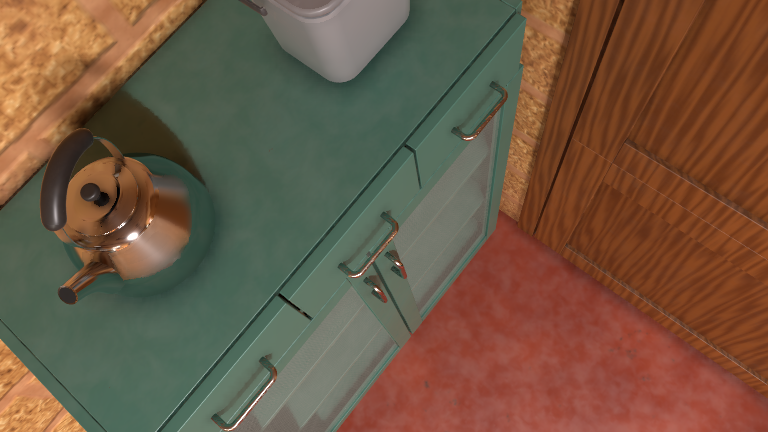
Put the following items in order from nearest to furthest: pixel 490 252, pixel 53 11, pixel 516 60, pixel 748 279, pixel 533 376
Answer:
pixel 53 11 → pixel 516 60 → pixel 748 279 → pixel 533 376 → pixel 490 252

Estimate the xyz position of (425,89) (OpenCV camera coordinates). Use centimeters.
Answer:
(6.1, -18.6, 90.7)

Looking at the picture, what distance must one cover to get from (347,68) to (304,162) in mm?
149

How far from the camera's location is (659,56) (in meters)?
0.951

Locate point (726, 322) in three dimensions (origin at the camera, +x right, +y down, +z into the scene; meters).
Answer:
(0.885, 0.275, 1.595)

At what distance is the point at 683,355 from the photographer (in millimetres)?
1869

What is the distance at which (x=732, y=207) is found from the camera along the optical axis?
1148 mm

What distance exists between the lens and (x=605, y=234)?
166.1 cm

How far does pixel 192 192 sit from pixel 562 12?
0.676 meters

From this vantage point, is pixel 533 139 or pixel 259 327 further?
pixel 533 139

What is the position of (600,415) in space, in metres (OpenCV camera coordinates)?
(0.646, 0.596, 1.842)

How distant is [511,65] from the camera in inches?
39.81

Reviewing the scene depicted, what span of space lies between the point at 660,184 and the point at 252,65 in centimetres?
83.3

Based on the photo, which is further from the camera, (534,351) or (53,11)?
(534,351)

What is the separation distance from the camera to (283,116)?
920 millimetres

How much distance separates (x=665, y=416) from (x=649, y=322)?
0.909ft

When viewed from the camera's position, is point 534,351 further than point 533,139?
Yes

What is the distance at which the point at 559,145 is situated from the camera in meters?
1.399

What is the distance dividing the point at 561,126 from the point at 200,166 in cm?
78.1

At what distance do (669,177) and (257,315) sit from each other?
0.843 metres

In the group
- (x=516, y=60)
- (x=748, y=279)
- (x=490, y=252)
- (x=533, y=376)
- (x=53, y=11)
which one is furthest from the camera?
(x=490, y=252)

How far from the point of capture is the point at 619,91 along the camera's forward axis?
1.090 metres

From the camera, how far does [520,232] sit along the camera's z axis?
205.1cm
